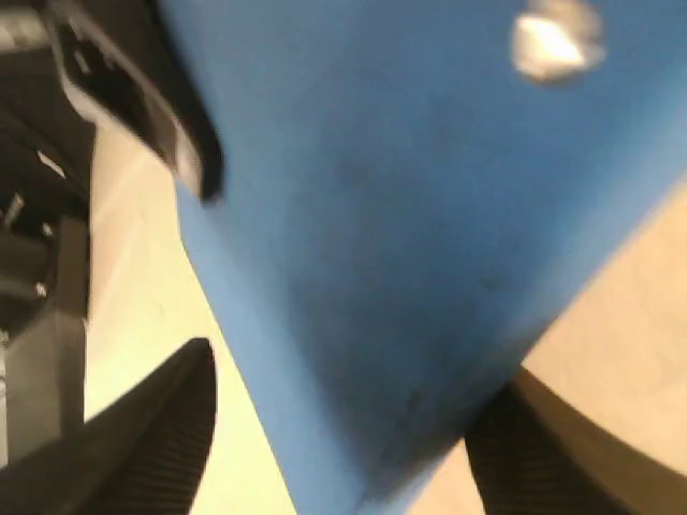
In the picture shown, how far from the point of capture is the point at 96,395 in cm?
41.2

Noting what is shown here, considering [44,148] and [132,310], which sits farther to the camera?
[44,148]

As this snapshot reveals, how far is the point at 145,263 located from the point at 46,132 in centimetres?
27.3

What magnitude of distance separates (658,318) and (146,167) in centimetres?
44.7

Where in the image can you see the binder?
[407,215]

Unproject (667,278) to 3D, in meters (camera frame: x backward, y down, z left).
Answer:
(-0.158, 0.013, -0.096)

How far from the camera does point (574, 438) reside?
79 mm

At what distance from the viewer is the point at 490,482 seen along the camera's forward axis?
101mm

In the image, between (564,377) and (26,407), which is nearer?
(564,377)

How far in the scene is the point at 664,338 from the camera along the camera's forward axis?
153 millimetres

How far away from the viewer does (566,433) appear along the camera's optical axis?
0.080 m

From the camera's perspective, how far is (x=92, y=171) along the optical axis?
2.044 ft

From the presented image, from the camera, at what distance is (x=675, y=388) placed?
0.148 m

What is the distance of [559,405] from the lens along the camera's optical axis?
0.294 ft

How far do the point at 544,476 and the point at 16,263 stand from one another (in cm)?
54.2

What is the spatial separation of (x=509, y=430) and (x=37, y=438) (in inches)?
19.36

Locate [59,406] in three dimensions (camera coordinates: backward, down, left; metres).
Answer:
(-0.447, 0.142, 0.236)

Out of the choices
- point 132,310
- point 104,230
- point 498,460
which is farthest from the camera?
point 104,230
